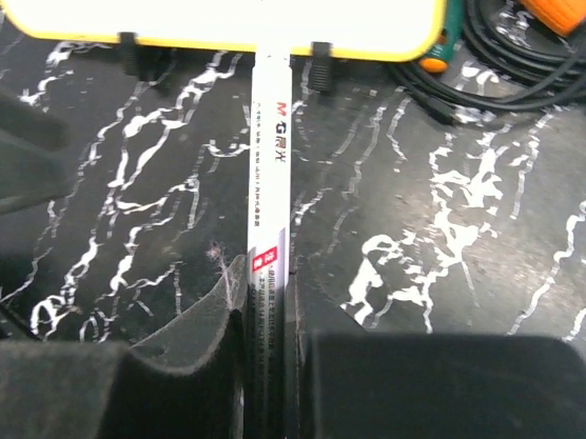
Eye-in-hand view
For this image, is pixel 192,261 less than 740 millimeters away from the camera? Yes
From where this photo was taken, how far away is pixel 325,15? I'd say 281 millimeters.
How far back from pixel 218,430 is pixel 27,8 along the optical axis? Roughly 275 millimeters.
I'm wondering how far pixel 218,430 is from pixel 201,126. They're about 317 millimeters apart.
How far back from the lens is pixel 92,2? Estimated at 328 millimeters.
Please determine how far apart pixel 325,15 and pixel 92,2 are. About 176 millimeters, straight-line.
